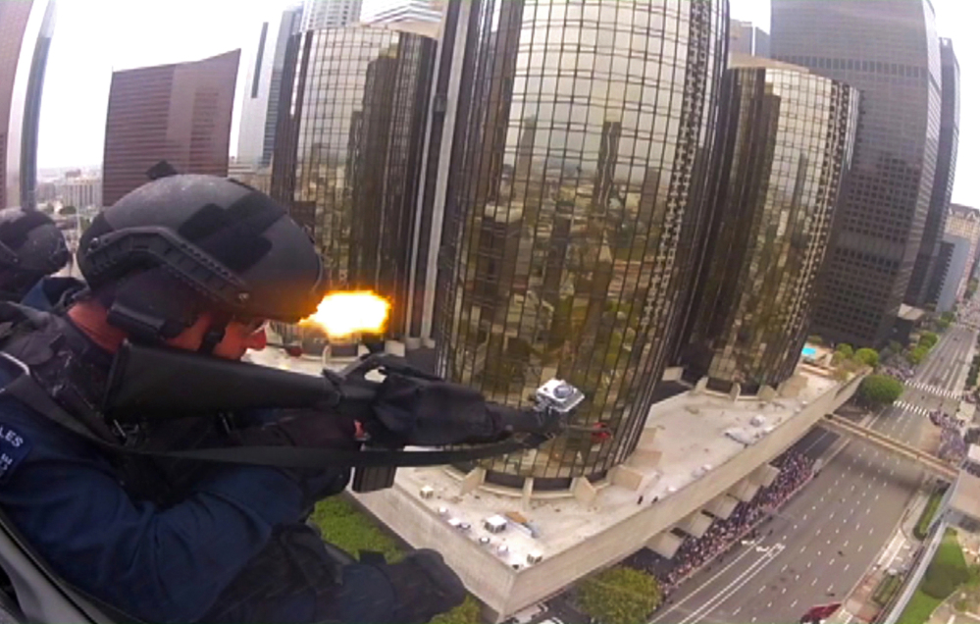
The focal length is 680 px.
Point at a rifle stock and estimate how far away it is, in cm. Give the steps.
Pixel: (201, 385)
Edges: (109, 383), (338, 392)
Size in the image = √((338 - 109)² + (392 - 383)²) = 229 px
Physical size ≈ 27.8 cm
Distance = focal length · physical size / size in the image = 680 · 27.8 / 229 = 82.6 cm
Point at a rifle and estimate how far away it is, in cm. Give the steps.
Pixel: (326, 392)
Edges: (110, 381), (557, 432)
Size in the image = √((557 - 110)² + (432 - 381)²) = 450 px
Physical size ≈ 57.7 cm
Distance = focal length · physical size / size in the image = 680 · 57.7 / 450 = 87.2 cm
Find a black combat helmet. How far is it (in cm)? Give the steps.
Pixel: (199, 259)
Edges: (77, 253), (321, 263)
Size in the image = √((321 - 77)² + (263 - 253)²) = 244 px
Physical size ≈ 28.8 cm
Distance = focal length · physical size / size in the image = 680 · 28.8 / 244 = 80.3 cm
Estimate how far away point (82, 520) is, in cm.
77.8
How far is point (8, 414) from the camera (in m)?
0.78
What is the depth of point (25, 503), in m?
0.79
